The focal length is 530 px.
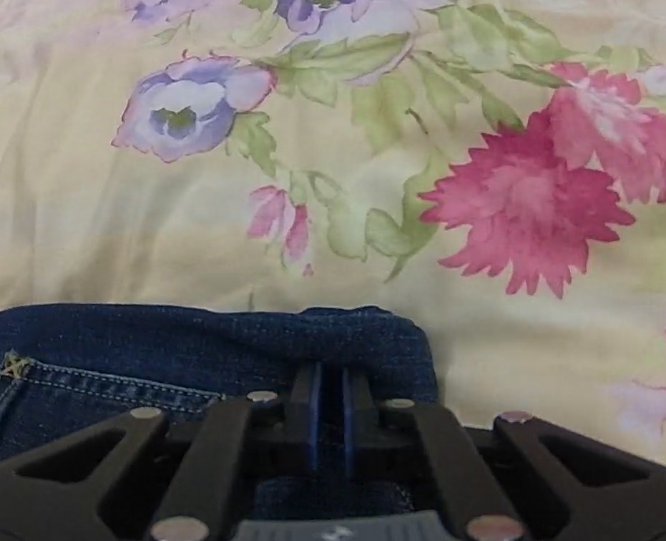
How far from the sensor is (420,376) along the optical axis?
5.34 inches

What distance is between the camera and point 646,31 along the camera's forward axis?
0.636 ft

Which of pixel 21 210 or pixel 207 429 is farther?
pixel 21 210

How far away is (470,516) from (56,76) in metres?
0.324

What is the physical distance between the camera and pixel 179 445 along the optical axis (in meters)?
0.085

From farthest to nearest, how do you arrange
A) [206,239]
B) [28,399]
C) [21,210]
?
[21,210], [206,239], [28,399]

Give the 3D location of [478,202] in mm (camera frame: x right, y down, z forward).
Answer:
(48, -22, 171)

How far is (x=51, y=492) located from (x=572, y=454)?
78 millimetres

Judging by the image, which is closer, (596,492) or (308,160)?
(596,492)

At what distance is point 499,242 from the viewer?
6.38 inches

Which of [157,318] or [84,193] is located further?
[84,193]

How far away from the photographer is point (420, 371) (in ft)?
0.447

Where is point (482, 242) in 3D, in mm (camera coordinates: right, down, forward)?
(47, -9, 163)

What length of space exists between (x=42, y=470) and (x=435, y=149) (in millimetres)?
161

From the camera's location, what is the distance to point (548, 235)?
0.159 m

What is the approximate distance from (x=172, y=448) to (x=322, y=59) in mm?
188

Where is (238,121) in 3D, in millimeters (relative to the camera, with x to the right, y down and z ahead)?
(-40, -62, 215)

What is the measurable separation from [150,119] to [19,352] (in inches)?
4.94

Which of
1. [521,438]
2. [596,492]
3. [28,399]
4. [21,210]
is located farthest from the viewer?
[21,210]

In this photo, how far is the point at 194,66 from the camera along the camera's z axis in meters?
0.246

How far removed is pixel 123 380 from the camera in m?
0.143

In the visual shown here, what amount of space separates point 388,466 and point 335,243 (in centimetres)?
9.4

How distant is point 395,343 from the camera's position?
0.446 feet
